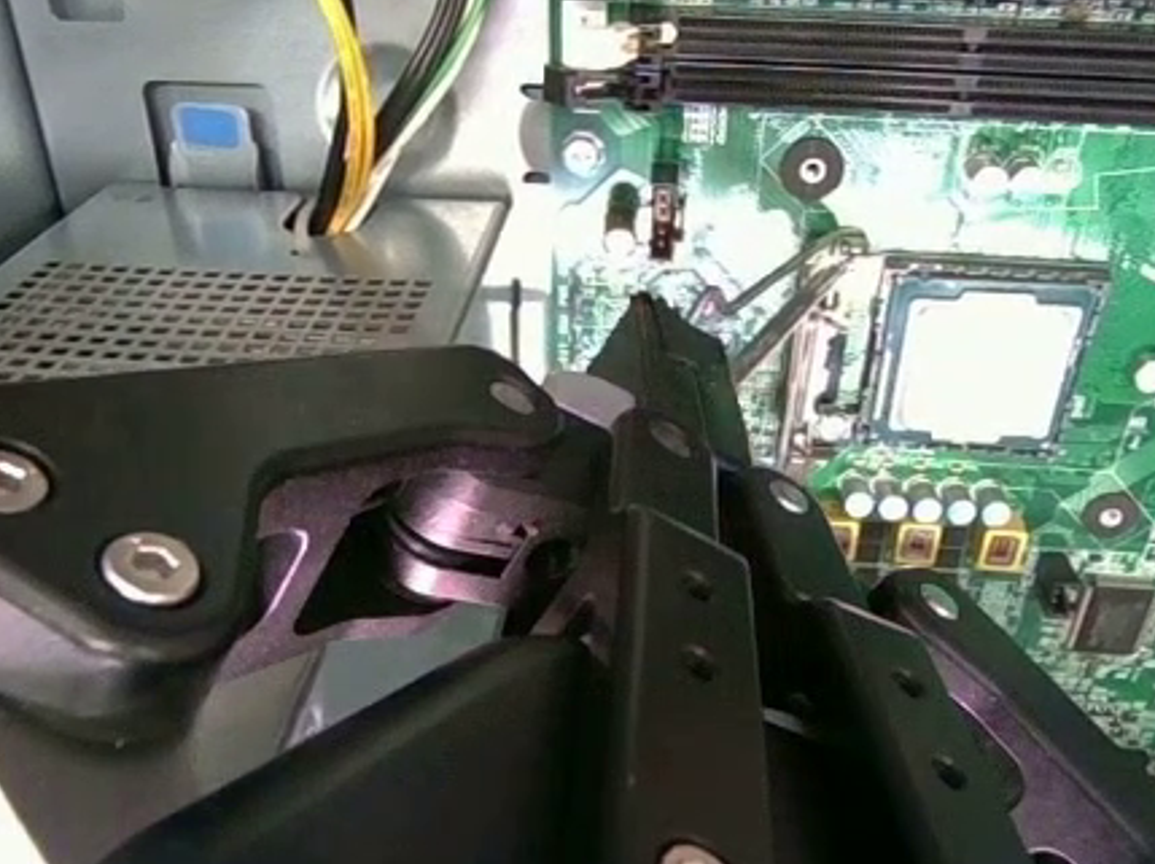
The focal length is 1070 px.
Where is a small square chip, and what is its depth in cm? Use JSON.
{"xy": [1115, 609], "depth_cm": 24.6}
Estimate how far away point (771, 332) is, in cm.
21.8
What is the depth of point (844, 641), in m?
0.10
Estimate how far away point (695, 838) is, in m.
0.07
